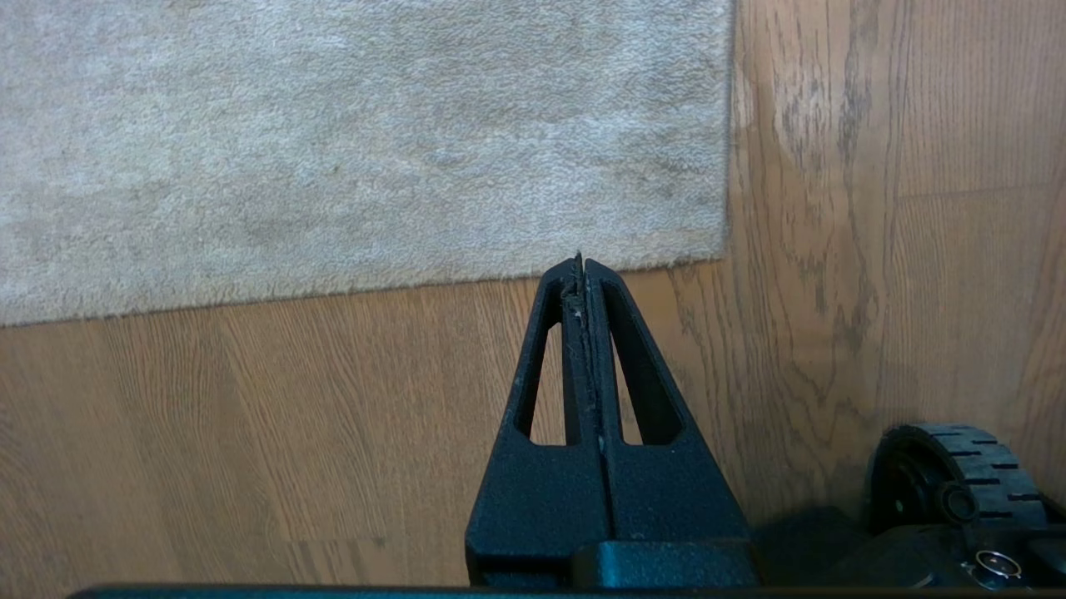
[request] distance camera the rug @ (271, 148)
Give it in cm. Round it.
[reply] 48 cm
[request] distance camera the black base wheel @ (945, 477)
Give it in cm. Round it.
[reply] 46 cm
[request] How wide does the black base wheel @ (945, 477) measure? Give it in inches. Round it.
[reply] 3 in
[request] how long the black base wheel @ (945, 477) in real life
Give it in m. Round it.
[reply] 0.14 m
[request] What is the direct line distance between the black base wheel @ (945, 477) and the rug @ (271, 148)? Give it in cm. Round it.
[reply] 66 cm
